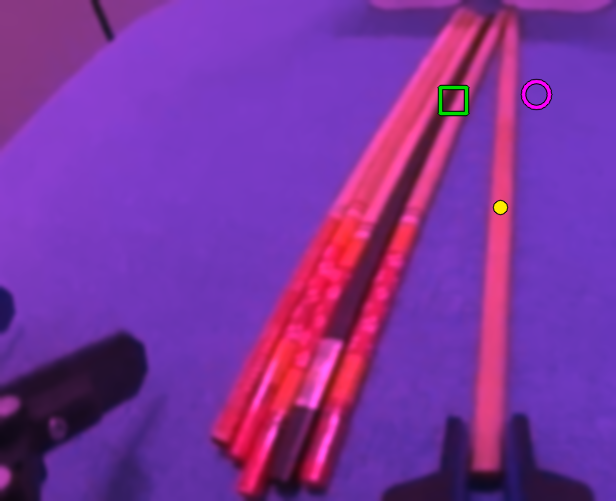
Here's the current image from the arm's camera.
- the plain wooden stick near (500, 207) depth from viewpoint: 16.5 cm
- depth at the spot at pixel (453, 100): 21.7 cm
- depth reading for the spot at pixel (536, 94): 20.5 cm
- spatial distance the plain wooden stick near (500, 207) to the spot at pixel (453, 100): 7.0 cm
